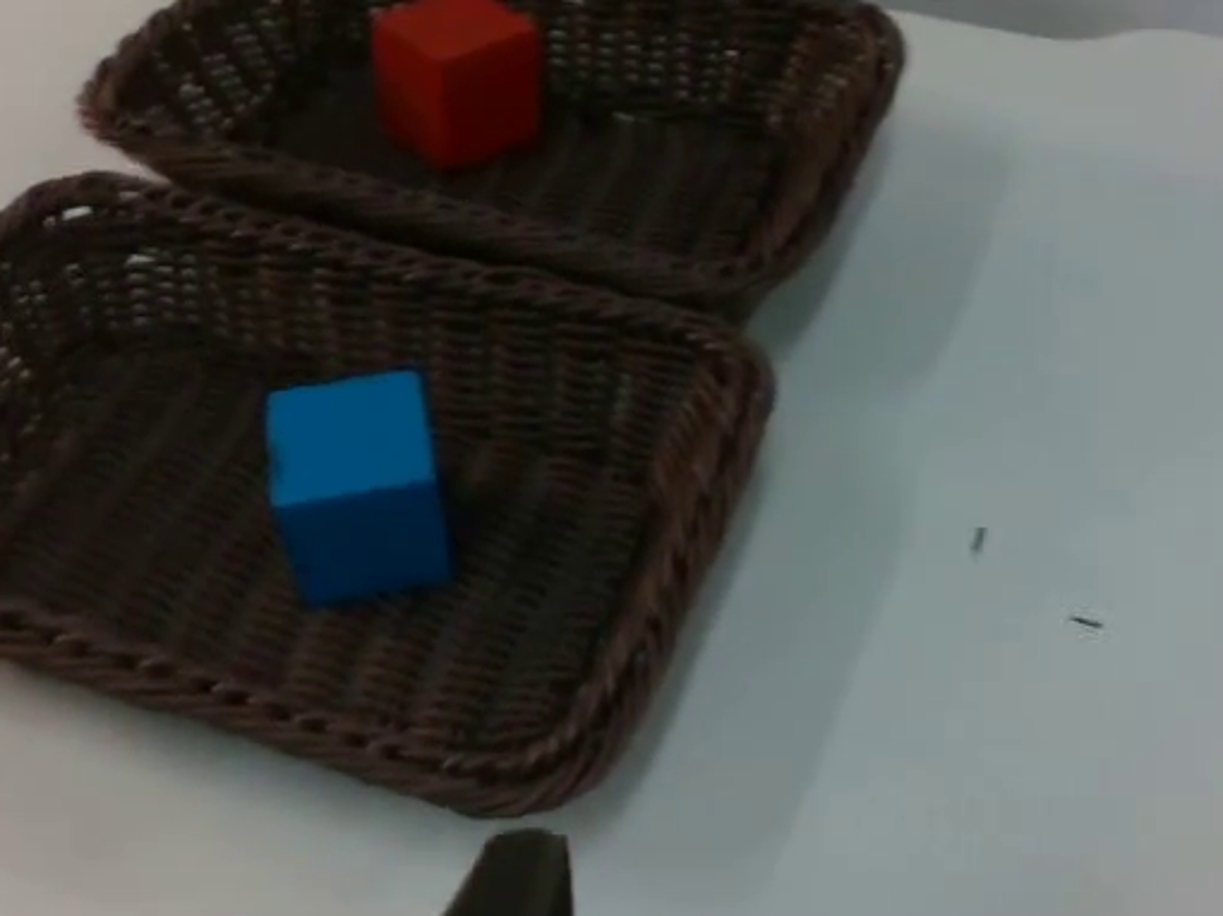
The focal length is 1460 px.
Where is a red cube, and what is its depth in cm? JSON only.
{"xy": [452, 75], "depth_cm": 57.9}
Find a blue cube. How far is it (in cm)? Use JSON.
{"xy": [356, 487], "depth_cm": 44.0}
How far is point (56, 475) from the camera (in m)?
0.512
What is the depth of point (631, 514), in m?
0.494
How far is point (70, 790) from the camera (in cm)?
44.2
